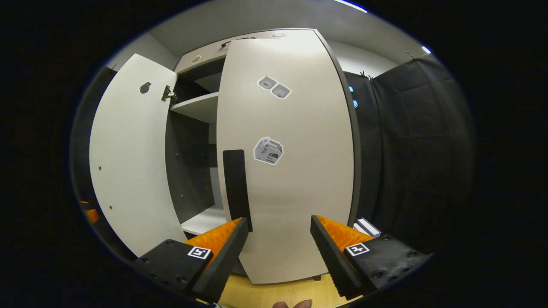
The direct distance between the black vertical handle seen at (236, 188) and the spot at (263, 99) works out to 0.206 m.
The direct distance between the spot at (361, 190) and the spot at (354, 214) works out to 0.801 m.
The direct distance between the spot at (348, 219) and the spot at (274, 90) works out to 0.351 m.
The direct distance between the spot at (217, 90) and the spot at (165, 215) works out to 0.602 m.
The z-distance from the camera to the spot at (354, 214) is 0.241 m.
